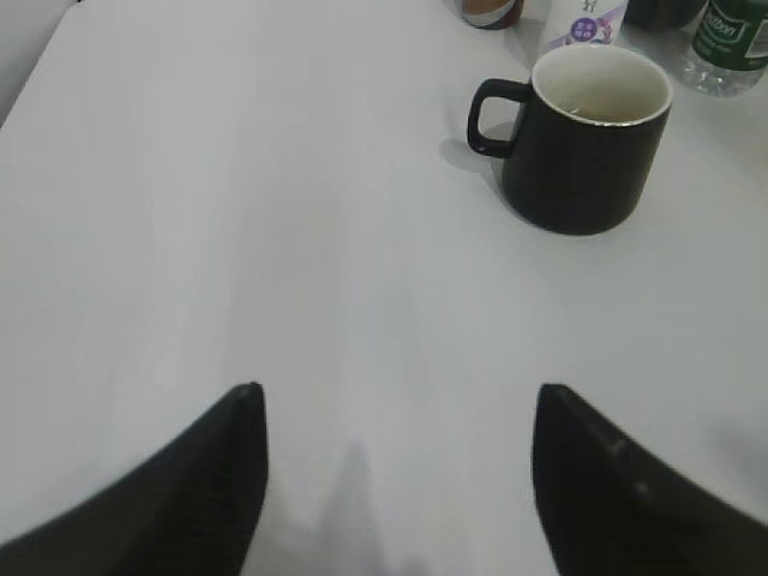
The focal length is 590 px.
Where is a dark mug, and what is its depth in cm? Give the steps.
Pixel: (580, 153)
Edges: (473, 100), (652, 162)
Size in pixels = √((652 - 473)² + (162 - 100)²) = 189 px
True size ≈ 11.3 cm
Distance from the camera = focal length · true size / size in pixels = 590 · 11.3 / 189 = 35.3 cm
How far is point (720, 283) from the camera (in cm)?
35.3
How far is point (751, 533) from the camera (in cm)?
6.9
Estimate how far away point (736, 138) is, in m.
0.441
